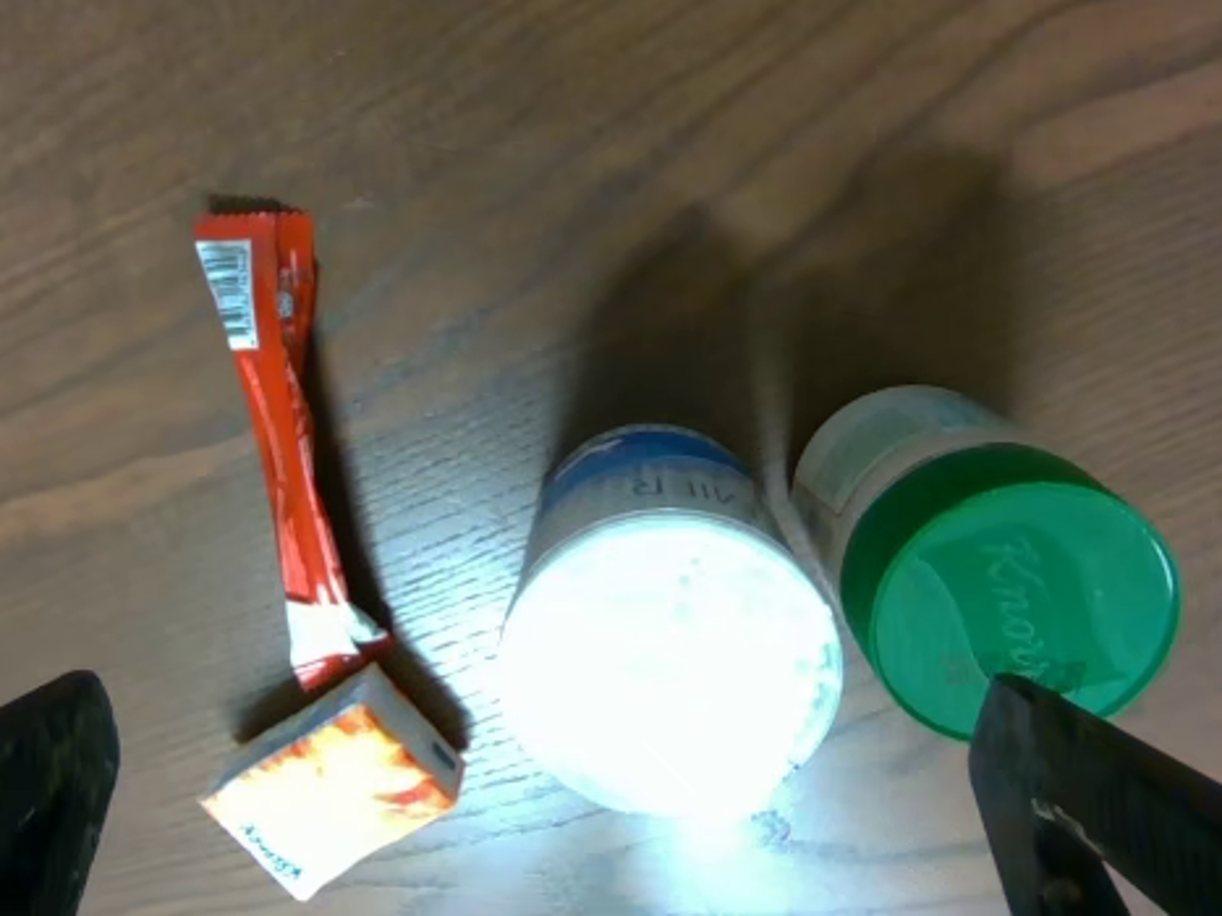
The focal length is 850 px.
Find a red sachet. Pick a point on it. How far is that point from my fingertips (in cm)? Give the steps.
Where the fingertips would meet: pixel (532, 753), depth ≈ 9.5 cm
Red sachet: pixel (255, 244), depth ≈ 24.8 cm
Forward = object depth − fingertip depth = 24.8 − 9.5 = 15.3 cm
Right of the fingertips ≈ -8.1 cm
Down from the fingertips ≈ -9.2 cm
Straight-line distance = √(forward² + right² + down²) = √(15.3² + (-8.1)² + (-9.2)²) = 19.6 cm
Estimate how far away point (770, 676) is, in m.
0.190
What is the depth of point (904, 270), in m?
0.244
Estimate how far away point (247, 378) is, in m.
0.254
